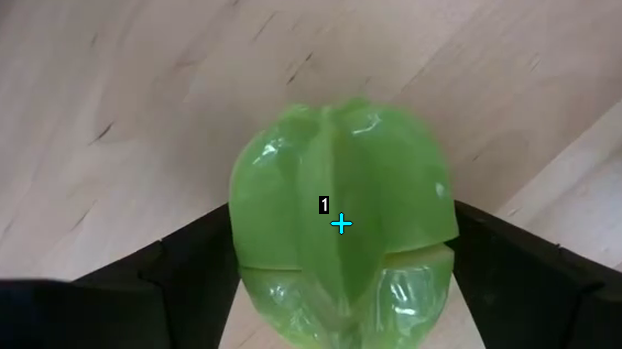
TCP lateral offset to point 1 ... 0.2 inches to the left
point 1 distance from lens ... 2.8 inches
